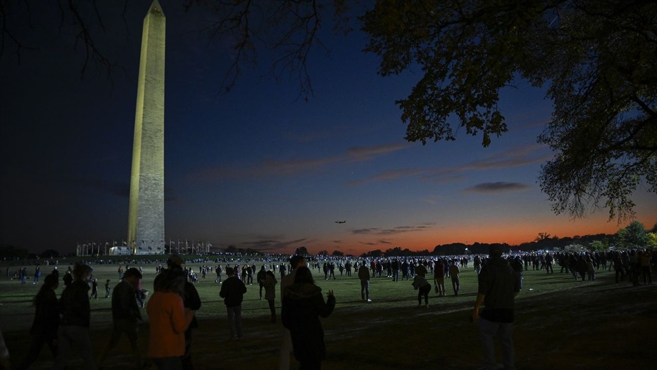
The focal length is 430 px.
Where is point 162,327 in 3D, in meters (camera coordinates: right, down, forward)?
(-1.57, 1.35, 4.10)

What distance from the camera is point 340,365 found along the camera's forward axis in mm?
6992

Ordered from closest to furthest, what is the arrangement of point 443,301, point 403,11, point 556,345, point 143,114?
point 403,11, point 556,345, point 443,301, point 143,114

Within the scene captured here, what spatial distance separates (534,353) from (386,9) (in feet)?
20.1

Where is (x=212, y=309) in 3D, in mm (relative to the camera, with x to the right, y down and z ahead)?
(-4390, 4702, 16438)

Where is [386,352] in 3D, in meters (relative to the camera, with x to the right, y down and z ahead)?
(1.05, 3.02, 7.80)

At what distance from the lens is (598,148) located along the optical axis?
12867 millimetres

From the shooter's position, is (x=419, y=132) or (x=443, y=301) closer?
(x=419, y=132)

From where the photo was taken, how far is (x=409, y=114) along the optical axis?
8.18 m

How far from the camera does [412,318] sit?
12.1m

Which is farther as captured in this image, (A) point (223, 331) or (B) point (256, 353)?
(A) point (223, 331)

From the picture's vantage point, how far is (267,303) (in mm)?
18047

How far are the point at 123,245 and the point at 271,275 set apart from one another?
69.0 meters

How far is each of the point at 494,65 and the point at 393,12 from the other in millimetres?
1860

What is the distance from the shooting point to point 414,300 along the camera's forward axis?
17.3 m

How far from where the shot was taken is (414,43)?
818 cm

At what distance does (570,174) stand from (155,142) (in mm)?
49156

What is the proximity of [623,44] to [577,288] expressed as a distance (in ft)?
39.3

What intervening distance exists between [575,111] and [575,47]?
91.0 inches

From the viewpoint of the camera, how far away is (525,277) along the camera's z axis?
98.9 ft

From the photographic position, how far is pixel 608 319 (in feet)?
33.3

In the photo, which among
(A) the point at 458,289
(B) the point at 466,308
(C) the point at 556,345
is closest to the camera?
(C) the point at 556,345

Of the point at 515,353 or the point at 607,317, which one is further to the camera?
the point at 607,317
